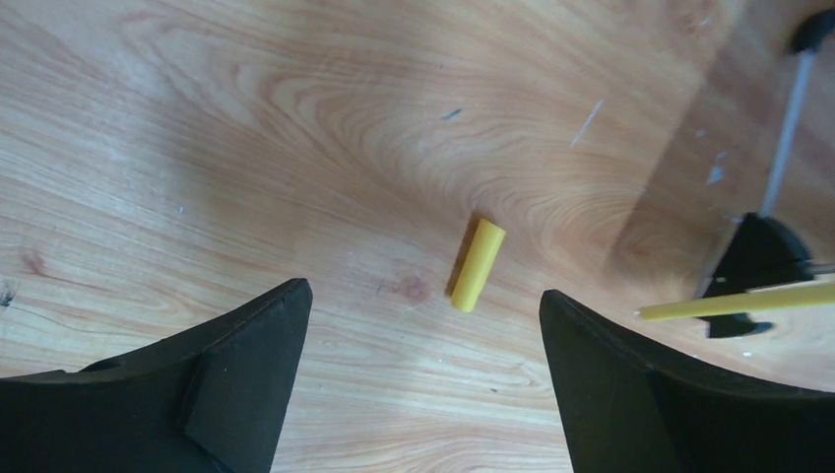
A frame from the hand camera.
Is my end effector aligned on the yellow marker at x=488, y=236 inside 5 cm? (Y/N)
Answer:
Y
How far does the hand need to go straight ahead to be even with the yellow marker at x=488, y=236 in cm? Roughly is fine.
Answer:
4
